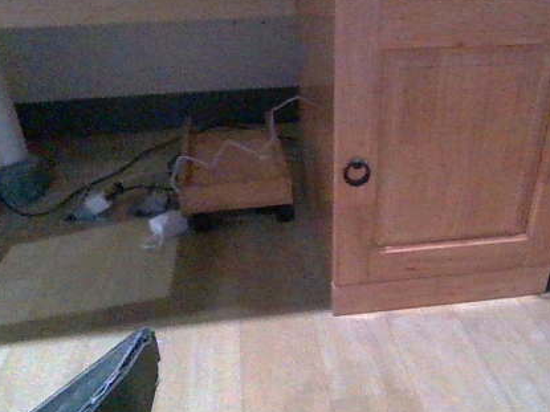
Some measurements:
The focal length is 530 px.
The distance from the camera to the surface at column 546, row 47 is 0.755 m.
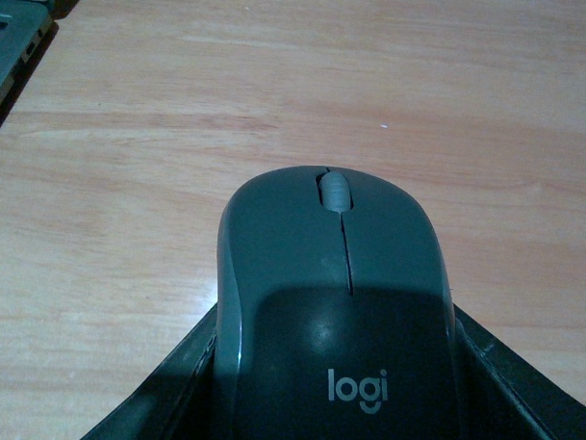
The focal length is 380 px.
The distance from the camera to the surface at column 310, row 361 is 0.070 m.
